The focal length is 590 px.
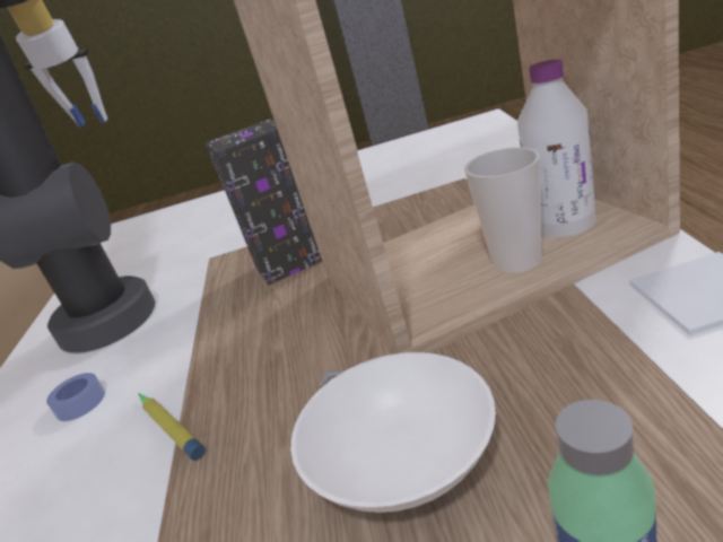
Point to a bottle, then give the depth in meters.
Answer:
[559,150], 0.555 meters

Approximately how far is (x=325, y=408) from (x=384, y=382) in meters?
0.051

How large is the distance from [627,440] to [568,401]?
7.75 inches

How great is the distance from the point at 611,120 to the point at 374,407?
368mm

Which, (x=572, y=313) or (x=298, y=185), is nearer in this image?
(x=572, y=313)

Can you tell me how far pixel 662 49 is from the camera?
1.608ft

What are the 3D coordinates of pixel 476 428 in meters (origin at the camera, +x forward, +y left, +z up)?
(0.401, -0.078, -0.108)

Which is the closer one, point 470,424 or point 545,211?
point 470,424

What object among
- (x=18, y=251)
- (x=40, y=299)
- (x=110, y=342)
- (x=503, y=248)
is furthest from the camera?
(x=40, y=299)

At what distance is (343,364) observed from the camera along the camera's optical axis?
1.750 ft

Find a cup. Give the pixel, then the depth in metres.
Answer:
(508,206), 0.523 metres

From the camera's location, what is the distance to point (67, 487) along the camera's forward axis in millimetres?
489

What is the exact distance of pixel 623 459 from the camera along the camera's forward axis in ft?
0.775

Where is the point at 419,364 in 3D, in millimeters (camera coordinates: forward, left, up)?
(455, -45, -72)

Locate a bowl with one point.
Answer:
(393,431)

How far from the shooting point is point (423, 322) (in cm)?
53.5

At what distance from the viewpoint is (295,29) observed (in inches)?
15.55

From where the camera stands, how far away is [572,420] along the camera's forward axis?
0.821ft

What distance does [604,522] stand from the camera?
9.60 inches

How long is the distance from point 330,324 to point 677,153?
36.2 cm
